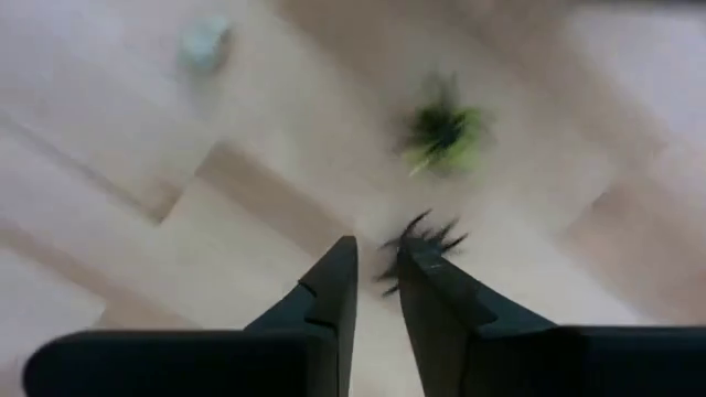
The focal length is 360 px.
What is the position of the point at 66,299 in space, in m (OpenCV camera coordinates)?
(-0.116, 0.043, 0.144)

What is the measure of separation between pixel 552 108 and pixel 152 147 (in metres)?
0.14

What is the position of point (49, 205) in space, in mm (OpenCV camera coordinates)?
(-113, 4, 133)

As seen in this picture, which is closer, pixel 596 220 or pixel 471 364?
pixel 471 364

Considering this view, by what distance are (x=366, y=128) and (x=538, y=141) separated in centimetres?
6.3

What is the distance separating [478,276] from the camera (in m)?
0.15

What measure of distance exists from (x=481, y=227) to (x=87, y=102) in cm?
15.0

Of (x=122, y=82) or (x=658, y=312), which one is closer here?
(x=122, y=82)

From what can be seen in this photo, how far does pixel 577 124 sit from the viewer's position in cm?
12.9

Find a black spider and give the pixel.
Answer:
(423,245)

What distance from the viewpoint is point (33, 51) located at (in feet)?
0.38

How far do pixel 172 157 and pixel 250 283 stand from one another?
2.26 inches

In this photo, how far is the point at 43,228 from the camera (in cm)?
13.5

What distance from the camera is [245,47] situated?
0.389ft

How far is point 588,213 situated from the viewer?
13.9 centimetres

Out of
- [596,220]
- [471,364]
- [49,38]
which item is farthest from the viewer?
[596,220]

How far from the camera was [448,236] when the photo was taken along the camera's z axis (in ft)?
0.46

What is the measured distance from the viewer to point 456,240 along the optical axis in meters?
0.14
